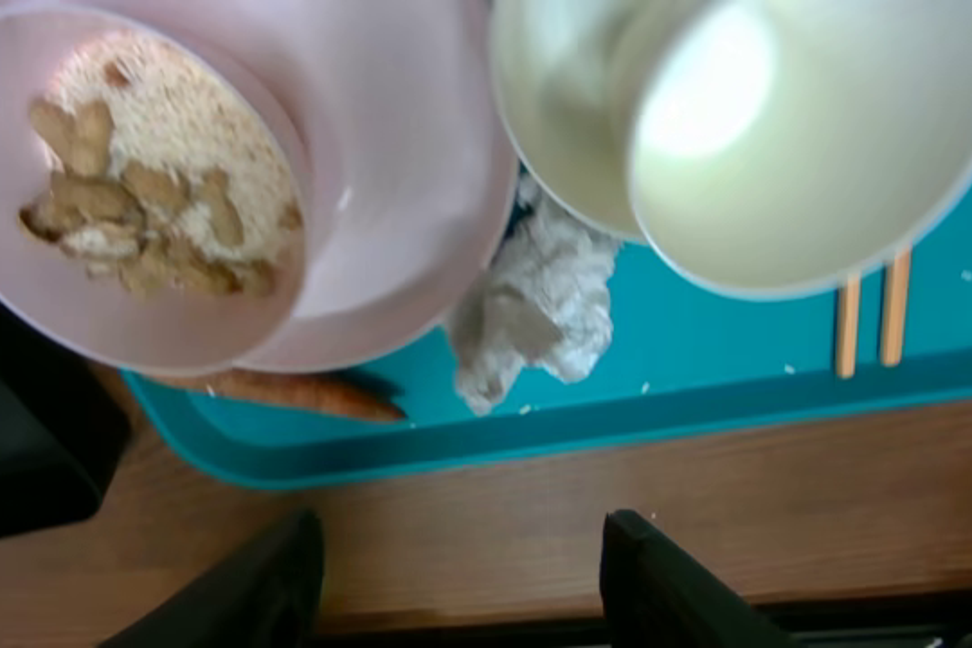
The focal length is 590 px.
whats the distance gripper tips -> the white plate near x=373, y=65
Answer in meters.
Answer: 0.161m
